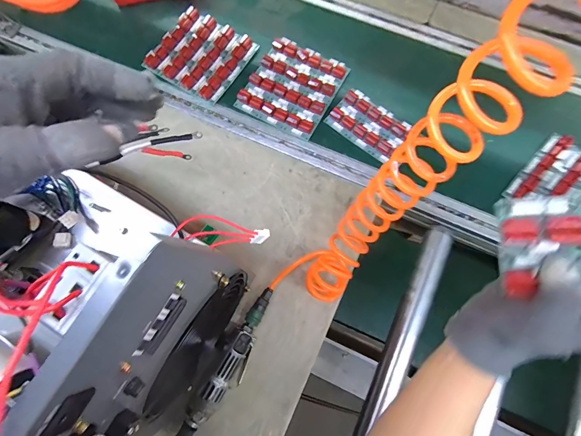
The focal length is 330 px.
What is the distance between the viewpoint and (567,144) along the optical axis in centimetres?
60.0

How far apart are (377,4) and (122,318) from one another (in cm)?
77.7

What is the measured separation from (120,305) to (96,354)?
0.035m

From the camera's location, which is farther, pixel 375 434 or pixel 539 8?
pixel 375 434

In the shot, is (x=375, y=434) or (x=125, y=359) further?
(x=375, y=434)

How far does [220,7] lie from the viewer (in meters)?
0.728

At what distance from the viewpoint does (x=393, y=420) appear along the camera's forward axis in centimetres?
31.8

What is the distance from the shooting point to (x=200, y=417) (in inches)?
19.43

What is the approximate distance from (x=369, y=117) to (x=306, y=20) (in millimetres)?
274

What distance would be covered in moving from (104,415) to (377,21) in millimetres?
799

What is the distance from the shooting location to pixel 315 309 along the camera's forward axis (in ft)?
1.832

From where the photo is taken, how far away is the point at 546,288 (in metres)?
0.245

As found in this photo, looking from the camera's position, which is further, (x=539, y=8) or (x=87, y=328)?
(x=539, y=8)

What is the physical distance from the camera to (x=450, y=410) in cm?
29.0

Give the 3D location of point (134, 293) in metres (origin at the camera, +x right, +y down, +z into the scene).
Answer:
(-0.096, 0.046, 0.205)

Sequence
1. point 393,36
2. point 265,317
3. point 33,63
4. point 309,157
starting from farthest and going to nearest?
1. point 393,36
2. point 309,157
3. point 265,317
4. point 33,63

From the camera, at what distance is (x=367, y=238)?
48.4 centimetres

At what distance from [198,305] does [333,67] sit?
20.86 inches

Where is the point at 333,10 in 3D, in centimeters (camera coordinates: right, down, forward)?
(9.2, -44.5, 71.8)

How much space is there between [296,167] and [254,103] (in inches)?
5.93

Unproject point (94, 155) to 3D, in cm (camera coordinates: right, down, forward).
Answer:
(-10.7, -3.4, 18.3)

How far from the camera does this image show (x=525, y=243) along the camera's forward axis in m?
0.261

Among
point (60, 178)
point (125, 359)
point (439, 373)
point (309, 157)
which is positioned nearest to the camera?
point (125, 359)
